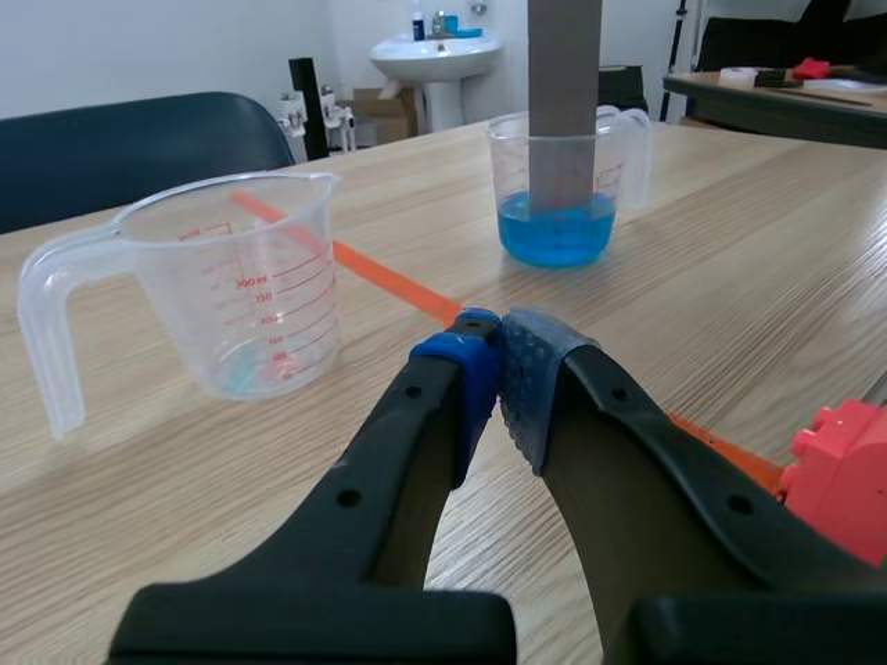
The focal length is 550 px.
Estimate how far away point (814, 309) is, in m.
0.301
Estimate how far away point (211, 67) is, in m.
1.998
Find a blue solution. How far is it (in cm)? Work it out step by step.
Pixel: (568, 236)
Opposite edges: (499, 228), (611, 230)
Apparent span = √((611 - 499)² + (230 - 228)²) = 112 px
Actual span ≈ 7.3 cm
Depth = focal length × actual span / apparent span = 550 × 7.3 / 112 = 35.8 cm
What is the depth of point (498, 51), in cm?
237.1
